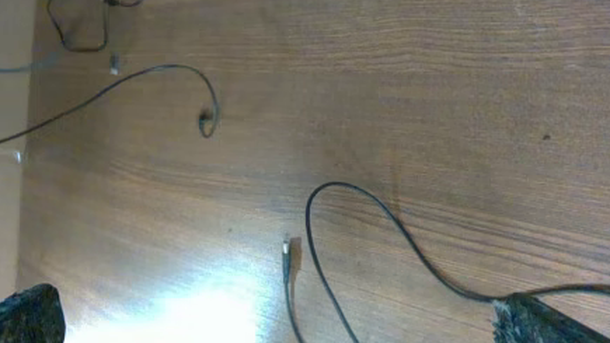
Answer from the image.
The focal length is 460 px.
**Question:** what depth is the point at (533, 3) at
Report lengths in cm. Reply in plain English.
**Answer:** The depth of the point at (533, 3) is 39.8 cm.

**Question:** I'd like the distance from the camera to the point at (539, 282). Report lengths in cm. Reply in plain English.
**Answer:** From the lens, the point at (539, 282) is about 40.2 cm away.

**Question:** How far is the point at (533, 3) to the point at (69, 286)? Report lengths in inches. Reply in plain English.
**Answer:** The 3D distance between the point at (533, 3) and the point at (69, 286) comes to 32.6 in.

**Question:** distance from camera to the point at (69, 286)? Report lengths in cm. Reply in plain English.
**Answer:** In this image, the depth of the point at (69, 286) is roughly 81.1 cm.

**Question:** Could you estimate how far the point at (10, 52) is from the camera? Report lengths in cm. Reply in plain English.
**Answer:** The distance from the camera to the point at (10, 52) is 84.9 cm.

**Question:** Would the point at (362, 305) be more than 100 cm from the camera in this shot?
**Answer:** no

